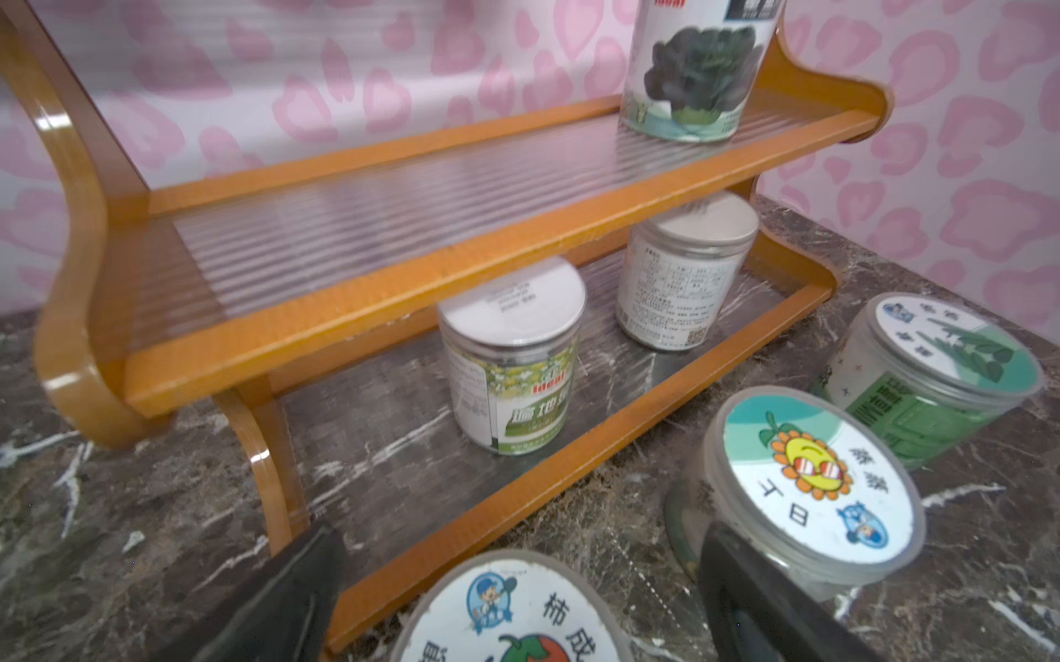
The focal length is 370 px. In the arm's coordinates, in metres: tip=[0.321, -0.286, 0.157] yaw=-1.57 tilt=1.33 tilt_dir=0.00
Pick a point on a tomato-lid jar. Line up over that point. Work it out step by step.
Tomato-lid jar: at (512, 613)
Spot straight below the gripper: (517, 606)
Gap right in the image ≈ -0.001 m
Gap up in the image ≈ -0.002 m
Image right, in the arm's axes = (cos(yaw), sin(yaw)) = (cos(-1.57), sin(-1.57)) = (0.001, -1.000)
Image up, in the arm's axes = (-sin(yaw), cos(yaw)) = (1.000, 0.001)
Move = gap right · image right + gap up · image up = -0.001 · (0.001, -1.000) + (-0.002) · (1.000, 0.001) = (-0.002, 0.001) m
Goal = tip + move = (0.321, -0.286) + (-0.002, 0.001) = (0.319, -0.285) m
Distance to move = √((-0.002)² + 0.001²) = 0.002 m
Lined up already (within 0.02 m)? 0.002 < 0.02, so yes
